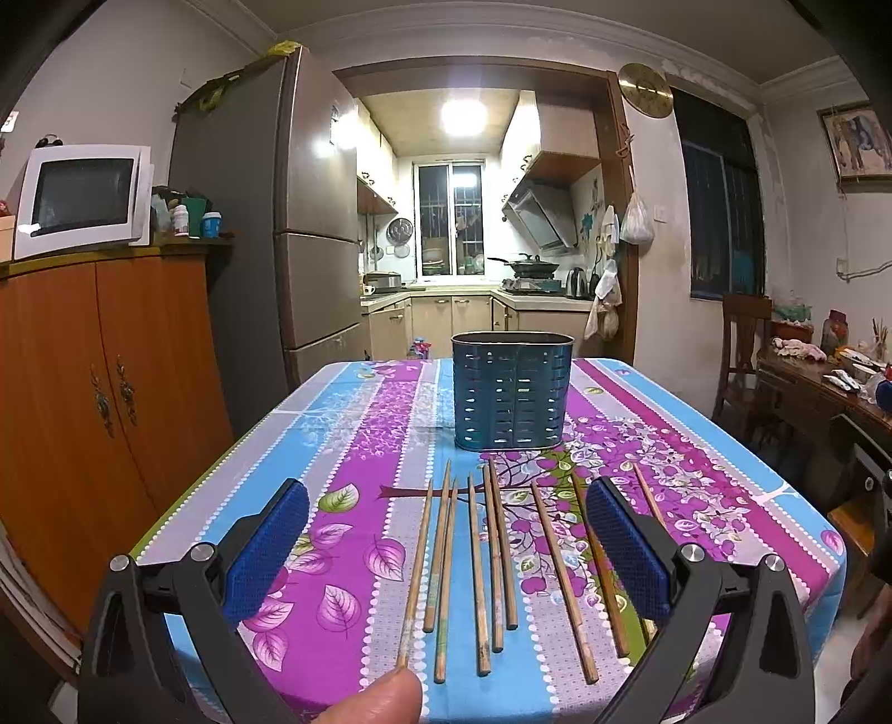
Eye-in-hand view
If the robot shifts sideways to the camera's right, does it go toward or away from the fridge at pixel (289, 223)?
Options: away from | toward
away from
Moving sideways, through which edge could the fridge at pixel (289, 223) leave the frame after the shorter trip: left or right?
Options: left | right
left
